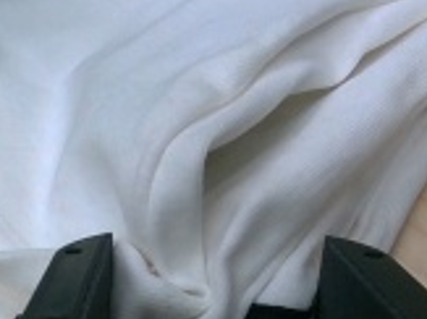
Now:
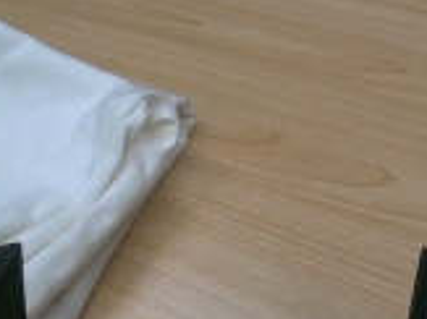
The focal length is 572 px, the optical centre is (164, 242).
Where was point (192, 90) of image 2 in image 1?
out of view
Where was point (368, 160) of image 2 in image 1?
out of view
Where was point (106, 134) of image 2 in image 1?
out of view
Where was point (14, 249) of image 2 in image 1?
on the gripper
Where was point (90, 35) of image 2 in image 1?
out of view
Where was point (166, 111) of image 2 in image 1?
out of view
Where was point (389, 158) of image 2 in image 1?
out of view
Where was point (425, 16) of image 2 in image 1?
out of view
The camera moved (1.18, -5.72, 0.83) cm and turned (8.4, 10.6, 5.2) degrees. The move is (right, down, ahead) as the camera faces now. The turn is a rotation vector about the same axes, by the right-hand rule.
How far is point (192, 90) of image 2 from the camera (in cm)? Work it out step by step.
Match in image 1: out of view, so can't triangulate
Estimated depth ~ 23.6 cm
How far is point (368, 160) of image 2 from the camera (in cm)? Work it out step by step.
Match in image 1: out of view, so can't triangulate
Estimated depth ~ 19.8 cm
